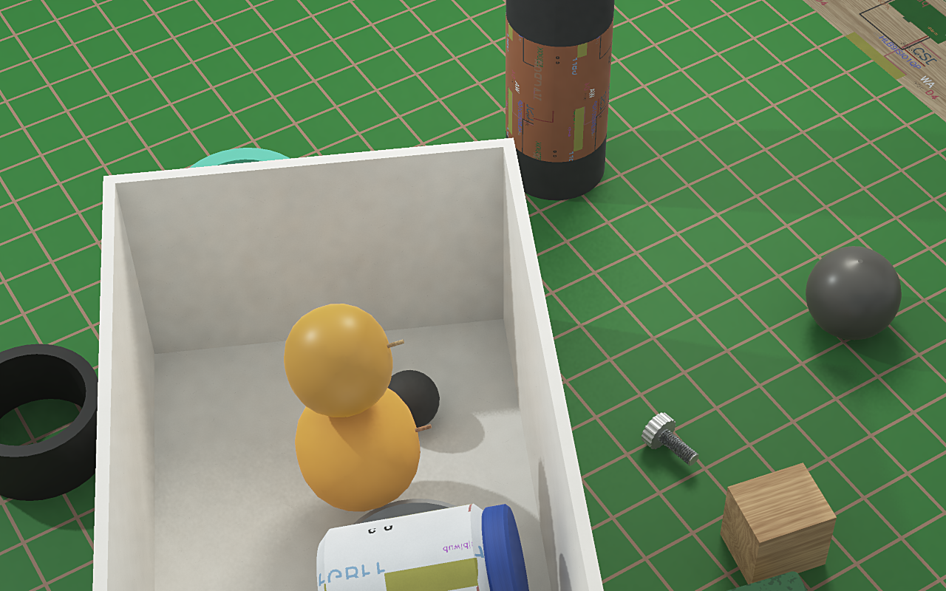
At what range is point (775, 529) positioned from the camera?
1069mm

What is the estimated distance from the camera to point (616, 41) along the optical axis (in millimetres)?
1452

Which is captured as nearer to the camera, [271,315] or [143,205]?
[143,205]

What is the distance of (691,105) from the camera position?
139.9cm

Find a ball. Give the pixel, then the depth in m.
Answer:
(853, 292), 1.189 m

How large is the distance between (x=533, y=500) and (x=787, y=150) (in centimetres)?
38.6

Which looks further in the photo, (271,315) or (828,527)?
(271,315)

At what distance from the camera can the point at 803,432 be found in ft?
3.88

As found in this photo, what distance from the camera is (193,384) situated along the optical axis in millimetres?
1213

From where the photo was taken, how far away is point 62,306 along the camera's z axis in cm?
126.6

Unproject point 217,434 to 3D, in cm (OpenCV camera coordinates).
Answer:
(-17.1, 9.3, 118.4)

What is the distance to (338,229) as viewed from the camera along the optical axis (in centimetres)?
116.2

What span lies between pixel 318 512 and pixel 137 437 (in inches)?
5.10

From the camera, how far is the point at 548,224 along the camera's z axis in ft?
4.31

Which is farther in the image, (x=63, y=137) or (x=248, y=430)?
(x=63, y=137)

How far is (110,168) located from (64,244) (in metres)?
0.08

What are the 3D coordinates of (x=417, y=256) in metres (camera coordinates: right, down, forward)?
(-0.038, -0.026, 1.190)

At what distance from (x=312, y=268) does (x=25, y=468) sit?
0.23 metres
